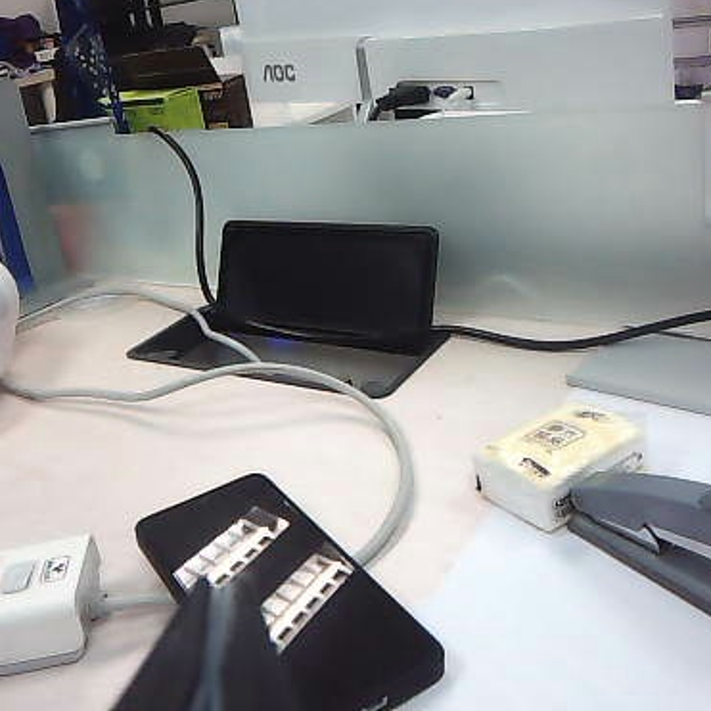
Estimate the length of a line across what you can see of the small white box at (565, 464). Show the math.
Actual size ≈ 8.9 cm
Edges: (490, 502), (640, 427)
Size in the image = sqrt((640 - 490)^2 + (502 - 427)^2) = 168 px
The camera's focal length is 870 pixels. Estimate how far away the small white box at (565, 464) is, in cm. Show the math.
Depth = focal length * actual size / size in the image = 870 * 8.9 / 168 = 46.1 cm
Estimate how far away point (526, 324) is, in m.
0.681
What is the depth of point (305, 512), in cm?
46.2
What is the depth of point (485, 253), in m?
0.695
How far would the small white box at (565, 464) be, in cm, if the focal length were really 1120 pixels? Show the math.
Depth = focal length * actual size / size in the image = 1120 * 8.9 / 168 = 59.3 cm
